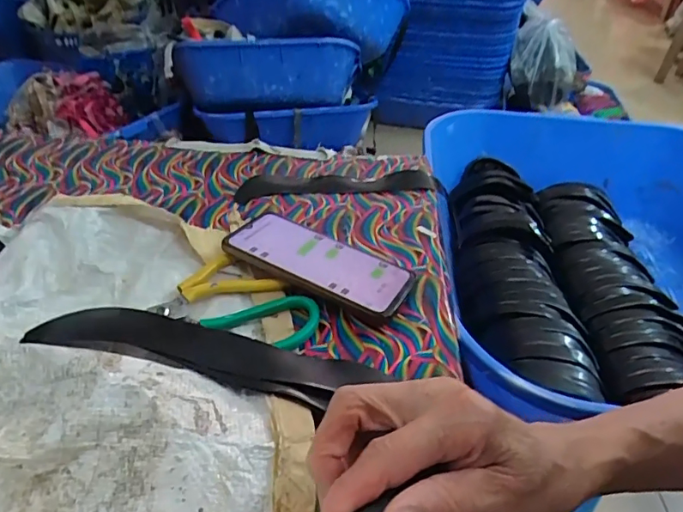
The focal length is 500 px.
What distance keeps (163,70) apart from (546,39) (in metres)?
1.77

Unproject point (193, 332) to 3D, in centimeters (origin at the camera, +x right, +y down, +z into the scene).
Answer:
(-11.1, 5.8, 37.8)

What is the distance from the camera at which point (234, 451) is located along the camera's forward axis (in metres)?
0.29

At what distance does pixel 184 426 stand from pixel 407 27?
2.27 meters

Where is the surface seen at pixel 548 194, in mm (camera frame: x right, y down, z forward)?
(359, -106, 873)

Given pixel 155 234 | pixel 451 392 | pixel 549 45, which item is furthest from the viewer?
pixel 549 45

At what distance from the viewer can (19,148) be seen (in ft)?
2.05

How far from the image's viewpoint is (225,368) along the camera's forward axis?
1.158ft

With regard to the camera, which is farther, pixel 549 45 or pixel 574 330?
pixel 549 45

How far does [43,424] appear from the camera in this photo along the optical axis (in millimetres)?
290

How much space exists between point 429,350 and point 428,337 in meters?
0.01

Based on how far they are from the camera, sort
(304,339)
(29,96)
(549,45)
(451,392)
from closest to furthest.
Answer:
1. (451,392)
2. (304,339)
3. (29,96)
4. (549,45)

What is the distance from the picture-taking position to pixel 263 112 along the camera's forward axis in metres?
1.68

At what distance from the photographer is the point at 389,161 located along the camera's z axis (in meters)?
0.63

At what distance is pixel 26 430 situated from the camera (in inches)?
11.41

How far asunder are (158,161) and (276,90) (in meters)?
1.17

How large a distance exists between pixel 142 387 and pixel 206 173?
1.098ft

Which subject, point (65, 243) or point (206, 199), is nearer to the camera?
point (65, 243)

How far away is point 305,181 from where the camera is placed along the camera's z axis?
1.927 feet

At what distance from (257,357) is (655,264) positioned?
782mm

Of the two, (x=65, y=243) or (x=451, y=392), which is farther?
(x=65, y=243)

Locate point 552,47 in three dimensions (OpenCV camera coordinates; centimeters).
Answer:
(99.2, -98.0, 237.4)

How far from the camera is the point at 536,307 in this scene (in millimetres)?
640
